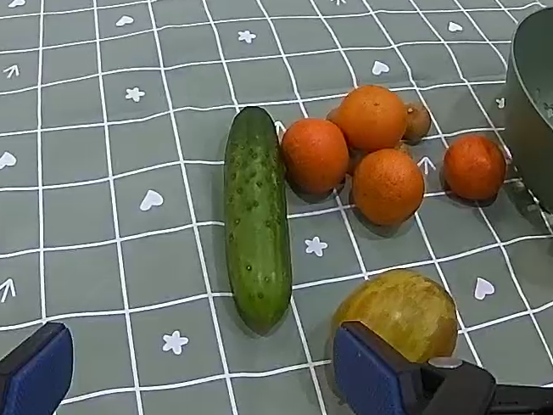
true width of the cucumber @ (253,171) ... 1.3 inches
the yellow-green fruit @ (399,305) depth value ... 11.2 inches
